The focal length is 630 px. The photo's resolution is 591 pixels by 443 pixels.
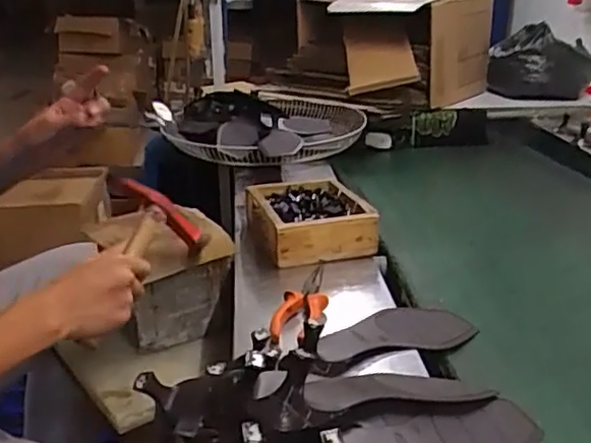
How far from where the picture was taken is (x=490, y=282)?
0.841 m

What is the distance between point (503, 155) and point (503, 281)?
71.7 centimetres

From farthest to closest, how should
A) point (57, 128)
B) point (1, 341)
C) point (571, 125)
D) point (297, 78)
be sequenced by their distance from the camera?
point (297, 78) > point (571, 125) > point (57, 128) > point (1, 341)

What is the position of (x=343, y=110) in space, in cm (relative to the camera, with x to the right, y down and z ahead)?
(11.6, -27.1, 153.0)

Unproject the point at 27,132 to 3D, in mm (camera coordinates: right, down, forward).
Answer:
(-344, -115, 824)

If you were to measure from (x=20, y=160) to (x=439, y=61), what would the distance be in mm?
1310

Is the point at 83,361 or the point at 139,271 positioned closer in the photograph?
the point at 139,271

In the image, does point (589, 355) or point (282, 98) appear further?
point (282, 98)

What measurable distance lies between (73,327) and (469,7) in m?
1.491

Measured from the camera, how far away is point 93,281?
0.670m

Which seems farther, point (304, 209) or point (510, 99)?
point (510, 99)

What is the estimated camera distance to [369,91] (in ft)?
5.053

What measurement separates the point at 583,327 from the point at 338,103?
957mm

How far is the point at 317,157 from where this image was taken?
1296mm

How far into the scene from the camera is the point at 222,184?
51.41 inches

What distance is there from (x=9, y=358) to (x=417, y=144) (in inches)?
51.05

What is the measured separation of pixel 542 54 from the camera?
1.798 metres

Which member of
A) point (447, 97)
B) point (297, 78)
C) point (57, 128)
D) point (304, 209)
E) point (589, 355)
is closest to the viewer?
point (589, 355)

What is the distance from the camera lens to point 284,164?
124.9 centimetres

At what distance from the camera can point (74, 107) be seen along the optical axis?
82.1 cm

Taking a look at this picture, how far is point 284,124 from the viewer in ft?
4.507

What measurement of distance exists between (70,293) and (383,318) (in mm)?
338

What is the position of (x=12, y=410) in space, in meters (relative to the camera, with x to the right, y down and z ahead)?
(-0.351, 0.236, 0.796)
